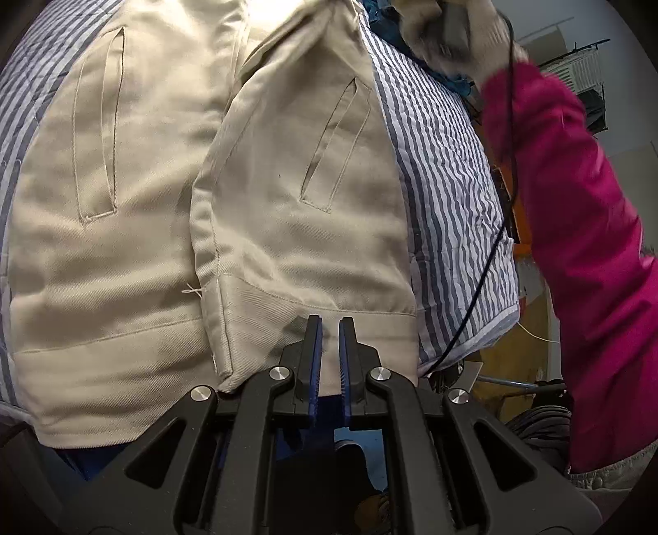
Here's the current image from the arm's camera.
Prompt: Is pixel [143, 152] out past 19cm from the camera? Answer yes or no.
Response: No.

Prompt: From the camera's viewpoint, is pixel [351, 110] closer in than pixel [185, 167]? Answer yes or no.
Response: No.

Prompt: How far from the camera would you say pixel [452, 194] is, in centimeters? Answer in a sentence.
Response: The camera is separated from pixel [452, 194] by 33.0cm.

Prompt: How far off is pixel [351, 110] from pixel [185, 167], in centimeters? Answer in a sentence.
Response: The segment joining pixel [185, 167] and pixel [351, 110] has a length of 14.6cm.

